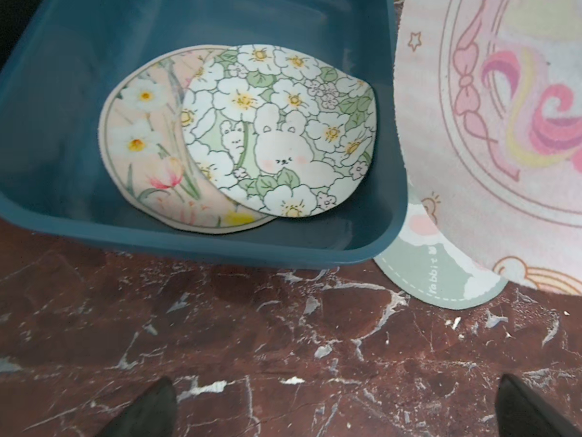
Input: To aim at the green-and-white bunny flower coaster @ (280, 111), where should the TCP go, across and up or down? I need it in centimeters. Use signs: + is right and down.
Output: [-5.0, -2.6]
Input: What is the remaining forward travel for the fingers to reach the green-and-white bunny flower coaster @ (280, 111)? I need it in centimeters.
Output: 23.6
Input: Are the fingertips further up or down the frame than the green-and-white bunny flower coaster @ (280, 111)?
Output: down
